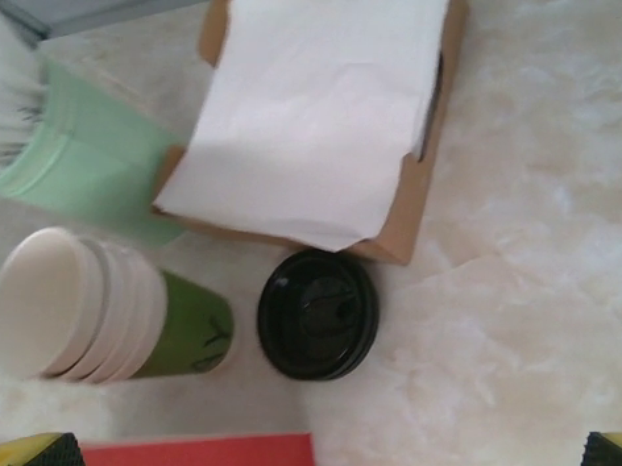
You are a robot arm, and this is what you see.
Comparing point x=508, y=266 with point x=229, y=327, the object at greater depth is point x=229, y=327.
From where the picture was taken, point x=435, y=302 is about 0.34 m away.
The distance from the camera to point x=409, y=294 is 0.35 m.
